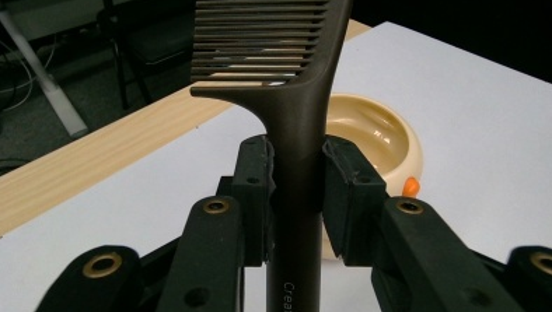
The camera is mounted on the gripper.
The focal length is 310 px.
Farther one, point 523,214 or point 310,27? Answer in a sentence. It would be point 523,214.
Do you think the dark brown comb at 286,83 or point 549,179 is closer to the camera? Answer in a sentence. The dark brown comb at 286,83 is in front.
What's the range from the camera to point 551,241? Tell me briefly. 26.1 cm, roughly.
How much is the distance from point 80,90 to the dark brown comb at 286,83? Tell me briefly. 166.5 cm
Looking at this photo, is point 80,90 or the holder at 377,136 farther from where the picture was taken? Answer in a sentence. Point 80,90 is further away.
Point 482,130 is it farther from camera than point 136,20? no
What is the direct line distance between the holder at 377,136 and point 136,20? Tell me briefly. 98.7 cm or so.
